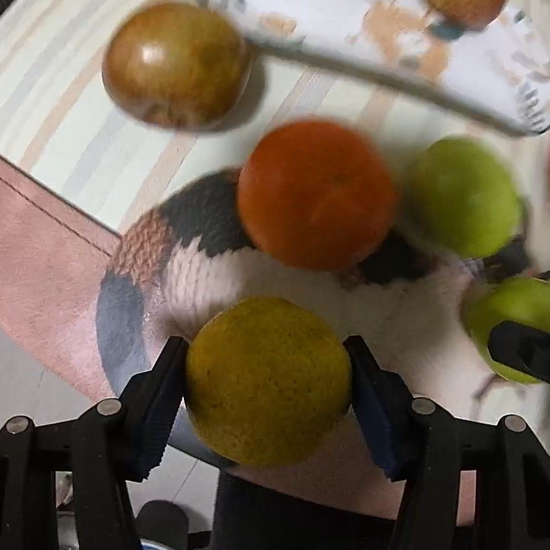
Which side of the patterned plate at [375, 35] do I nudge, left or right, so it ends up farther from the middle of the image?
Left.
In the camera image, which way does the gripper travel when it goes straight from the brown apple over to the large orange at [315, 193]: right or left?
Right.
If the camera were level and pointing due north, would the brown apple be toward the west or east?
West.
